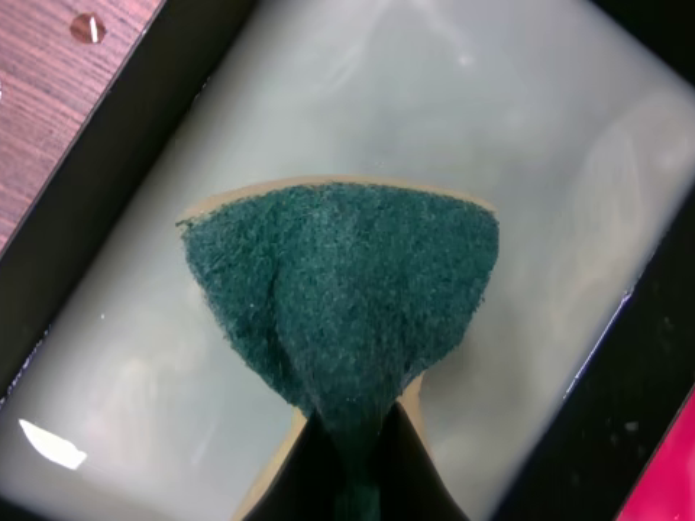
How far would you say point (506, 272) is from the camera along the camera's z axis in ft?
0.566

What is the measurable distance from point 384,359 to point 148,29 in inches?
3.87

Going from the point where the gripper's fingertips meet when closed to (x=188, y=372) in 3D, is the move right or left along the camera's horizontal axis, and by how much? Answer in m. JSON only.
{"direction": "left", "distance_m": 0.056}

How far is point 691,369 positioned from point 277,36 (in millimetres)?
172

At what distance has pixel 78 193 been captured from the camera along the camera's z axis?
0.418ft

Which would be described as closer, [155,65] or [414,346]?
[414,346]

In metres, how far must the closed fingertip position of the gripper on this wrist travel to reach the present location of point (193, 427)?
0.091

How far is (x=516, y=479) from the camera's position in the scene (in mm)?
176

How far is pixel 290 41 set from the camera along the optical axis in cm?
15.9

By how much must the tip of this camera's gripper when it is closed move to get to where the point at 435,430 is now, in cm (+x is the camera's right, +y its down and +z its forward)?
(3.1, 2.9, 7.8)

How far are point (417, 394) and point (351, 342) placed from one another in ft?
0.333

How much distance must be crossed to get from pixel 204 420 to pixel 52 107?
115 millimetres

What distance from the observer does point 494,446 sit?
6.91 inches

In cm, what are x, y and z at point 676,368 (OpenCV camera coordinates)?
(10.6, 3.5, 14.6)

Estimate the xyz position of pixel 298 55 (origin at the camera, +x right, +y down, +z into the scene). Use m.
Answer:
(-0.016, -0.069, 0.159)

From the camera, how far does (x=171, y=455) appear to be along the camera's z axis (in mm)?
163

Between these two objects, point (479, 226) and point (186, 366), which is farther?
point (186, 366)

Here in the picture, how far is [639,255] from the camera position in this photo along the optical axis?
17.7cm

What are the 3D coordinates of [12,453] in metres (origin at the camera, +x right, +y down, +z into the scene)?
(-0.110, 0.064, 0.156)

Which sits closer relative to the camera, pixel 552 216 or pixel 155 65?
pixel 155 65

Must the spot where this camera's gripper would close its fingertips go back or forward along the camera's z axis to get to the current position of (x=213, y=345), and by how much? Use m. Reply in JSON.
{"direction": "forward", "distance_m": 0.067}

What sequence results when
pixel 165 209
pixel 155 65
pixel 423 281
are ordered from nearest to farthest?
pixel 423 281
pixel 155 65
pixel 165 209

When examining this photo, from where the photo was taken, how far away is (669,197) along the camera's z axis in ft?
0.582

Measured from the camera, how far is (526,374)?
0.575ft

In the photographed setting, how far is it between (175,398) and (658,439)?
0.156 metres

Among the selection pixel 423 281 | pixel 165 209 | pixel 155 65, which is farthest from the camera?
pixel 165 209
